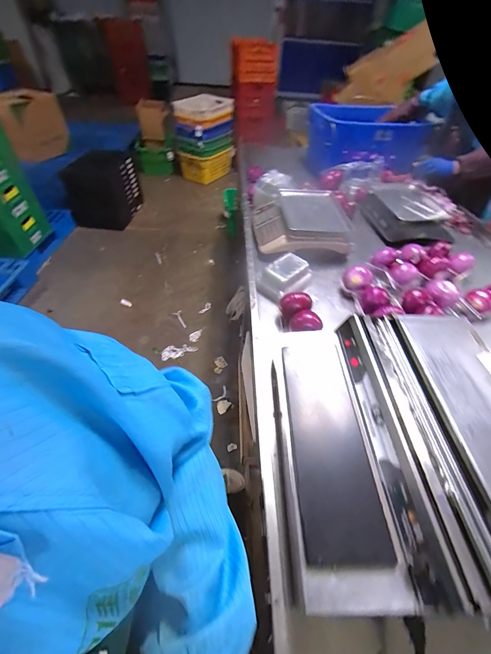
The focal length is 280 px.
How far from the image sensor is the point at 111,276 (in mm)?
2007

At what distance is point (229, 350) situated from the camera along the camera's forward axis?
165.8 centimetres

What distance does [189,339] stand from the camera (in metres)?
1.74

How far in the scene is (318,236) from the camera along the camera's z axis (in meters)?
0.99

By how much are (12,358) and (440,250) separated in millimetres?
1213

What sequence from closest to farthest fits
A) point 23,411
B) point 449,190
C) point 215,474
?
1. point 23,411
2. point 215,474
3. point 449,190

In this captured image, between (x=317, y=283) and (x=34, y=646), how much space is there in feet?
3.12

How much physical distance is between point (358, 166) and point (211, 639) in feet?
5.47

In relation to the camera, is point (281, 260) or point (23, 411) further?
point (281, 260)

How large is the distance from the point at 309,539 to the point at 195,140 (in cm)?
284.8

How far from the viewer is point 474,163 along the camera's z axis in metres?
1.06

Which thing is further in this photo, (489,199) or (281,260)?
(489,199)

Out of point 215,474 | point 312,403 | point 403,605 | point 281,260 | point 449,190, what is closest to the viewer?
point 215,474

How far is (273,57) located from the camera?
1916mm

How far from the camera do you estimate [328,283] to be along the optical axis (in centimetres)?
96.8

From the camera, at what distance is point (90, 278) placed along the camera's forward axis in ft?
6.32

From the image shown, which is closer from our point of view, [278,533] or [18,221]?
[278,533]

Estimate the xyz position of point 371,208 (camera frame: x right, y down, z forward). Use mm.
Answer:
(544, -513, 1206)

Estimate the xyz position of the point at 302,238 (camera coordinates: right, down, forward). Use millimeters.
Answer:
(202, -311, 984)

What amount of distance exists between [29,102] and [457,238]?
2.62 meters

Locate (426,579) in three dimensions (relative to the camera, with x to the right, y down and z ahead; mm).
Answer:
(240, 335, 369)

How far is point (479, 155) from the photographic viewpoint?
105.1cm

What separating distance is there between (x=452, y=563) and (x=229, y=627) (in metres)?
0.30
